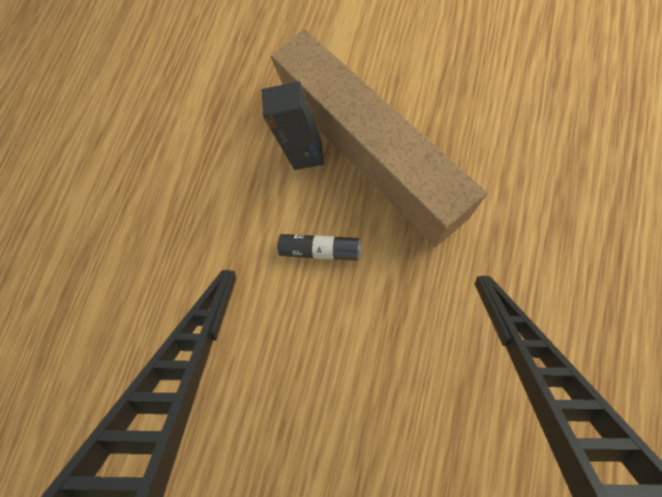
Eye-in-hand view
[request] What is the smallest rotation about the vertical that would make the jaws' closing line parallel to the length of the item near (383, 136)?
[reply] 50°
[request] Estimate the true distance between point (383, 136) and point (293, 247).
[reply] 8 cm
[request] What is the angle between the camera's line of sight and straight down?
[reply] 17°
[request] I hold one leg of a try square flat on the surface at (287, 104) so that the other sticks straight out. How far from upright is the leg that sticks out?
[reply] 1°
